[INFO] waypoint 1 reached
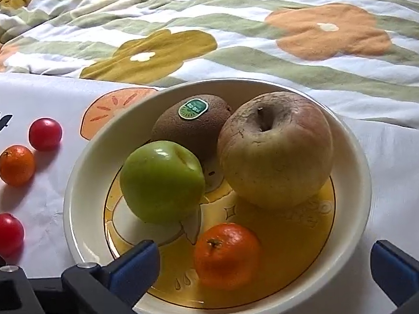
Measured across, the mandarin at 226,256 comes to 36 mm.
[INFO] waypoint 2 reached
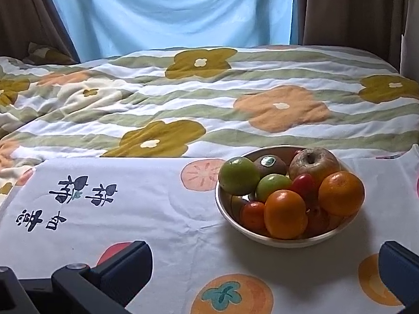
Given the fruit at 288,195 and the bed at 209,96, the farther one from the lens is the bed.
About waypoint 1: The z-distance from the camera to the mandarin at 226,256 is 176 mm.
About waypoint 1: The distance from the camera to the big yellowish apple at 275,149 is 194 mm.
